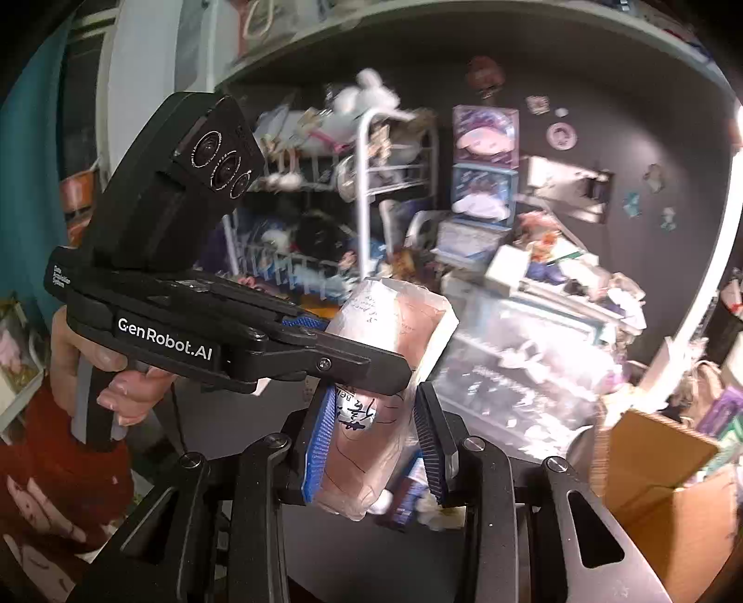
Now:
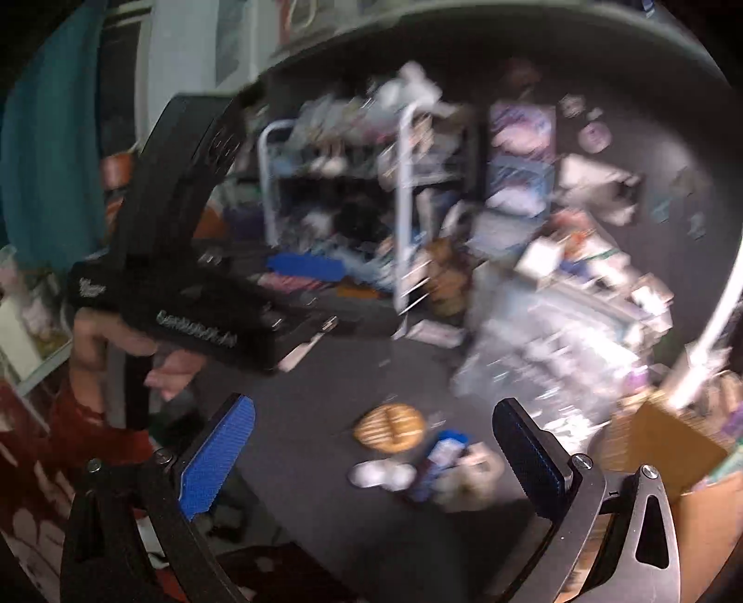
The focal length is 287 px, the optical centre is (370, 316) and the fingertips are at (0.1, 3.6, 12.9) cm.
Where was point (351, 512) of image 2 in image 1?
[337, 540]
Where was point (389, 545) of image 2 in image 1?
[378, 570]
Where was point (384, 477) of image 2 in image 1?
[364, 502]
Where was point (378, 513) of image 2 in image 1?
[364, 539]
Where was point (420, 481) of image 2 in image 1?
[402, 503]
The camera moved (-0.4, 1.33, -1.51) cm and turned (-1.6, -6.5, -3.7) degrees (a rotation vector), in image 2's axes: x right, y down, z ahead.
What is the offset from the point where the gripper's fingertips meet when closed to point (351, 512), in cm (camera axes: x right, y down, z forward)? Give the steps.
Match in image 1: (337, 540)
Lens distortion: too large to triangulate
Depth by eye ≈ 24.2 cm
Right of the camera ≈ -2.0 cm
Down from the camera ≈ 20.0 cm
Offset = (right, down, depth) - fingertips = (-2.0, 20.0, 24.2) - (0.1, 3.6, 12.9) = (-2.1, 16.4, 11.3) cm
Between the fingers? no
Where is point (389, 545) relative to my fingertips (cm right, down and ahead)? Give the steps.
Match in image 1: (378, 570)
Lens distortion: too large to triangulate
Depth by eye ≈ 20.9 cm
Right of the camera ≈ 1.8 cm
Down from the camera ≈ 22.1 cm
Offset = (right, down, depth) - fingertips = (1.8, 22.1, 20.9) - (0.1, 3.6, 12.9) = (1.7, 18.5, 8.0) cm
Between the fingers? no
